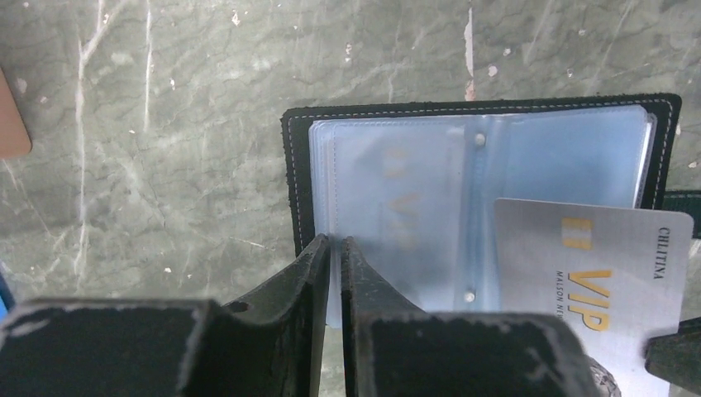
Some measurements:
The estimated depth of the spot at pixel [195, 378] from the camera is 3.3 centimeters.
The estimated depth of the spot at pixel [657, 279] from the camera is 10.7 centimeters.
The real-world distance between the spot at pixel [195, 378] and the spot at pixel [310, 122] is approximately 13.0 centimeters.
From the viewpoint of this photo, the spot at pixel [336, 183] is 15.2 centimeters away.
